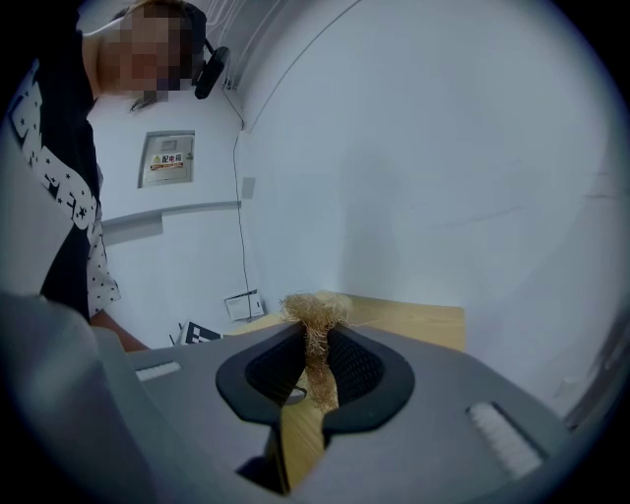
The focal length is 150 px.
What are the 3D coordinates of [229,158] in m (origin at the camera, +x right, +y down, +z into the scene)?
(-0.785, -0.812, 1.131)

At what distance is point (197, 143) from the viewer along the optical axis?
960mm

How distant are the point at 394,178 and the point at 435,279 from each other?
32.3 centimetres

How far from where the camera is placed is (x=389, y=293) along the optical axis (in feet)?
1.58

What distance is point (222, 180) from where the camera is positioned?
109.8cm

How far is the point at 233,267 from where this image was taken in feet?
3.78

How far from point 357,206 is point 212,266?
116.3 centimetres

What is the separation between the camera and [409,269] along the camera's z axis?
0.42 metres

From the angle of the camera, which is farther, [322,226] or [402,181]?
[322,226]

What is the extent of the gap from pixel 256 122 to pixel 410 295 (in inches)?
62.12

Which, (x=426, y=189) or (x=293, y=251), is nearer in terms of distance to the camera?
(x=426, y=189)

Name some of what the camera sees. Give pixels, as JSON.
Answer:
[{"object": "scrubber", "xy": [317, 336]}]

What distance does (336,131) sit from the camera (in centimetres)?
50.4

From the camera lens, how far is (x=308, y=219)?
72.2 centimetres

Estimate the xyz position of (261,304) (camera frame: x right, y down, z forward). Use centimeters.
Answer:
(-47.0, 49.1, 119.7)

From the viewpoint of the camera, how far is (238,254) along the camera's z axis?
1.18 m

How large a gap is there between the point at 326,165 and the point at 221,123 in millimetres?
1419
